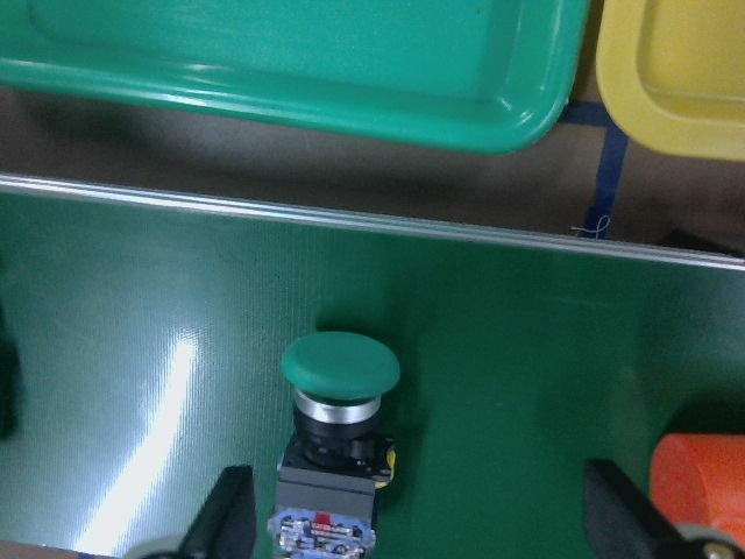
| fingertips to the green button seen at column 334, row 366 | 4.0 centimetres |
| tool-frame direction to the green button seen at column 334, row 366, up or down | up |
